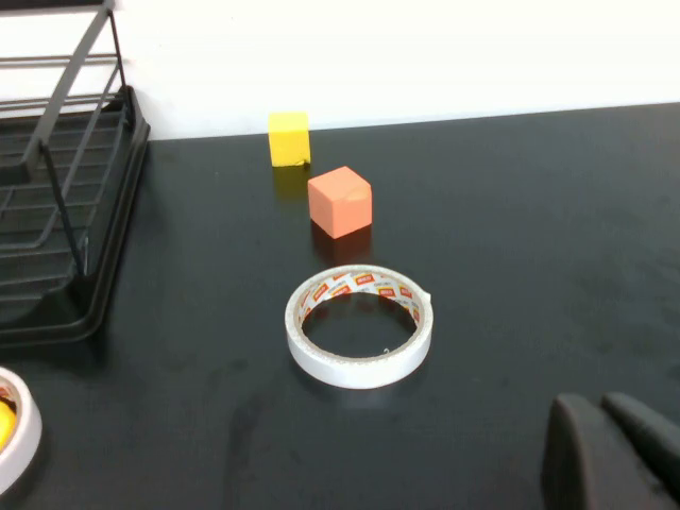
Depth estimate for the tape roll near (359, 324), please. approx. 42 cm
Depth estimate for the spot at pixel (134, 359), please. approx. 41 cm
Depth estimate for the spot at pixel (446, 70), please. approx. 62 cm
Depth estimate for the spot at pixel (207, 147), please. approx. 60 cm
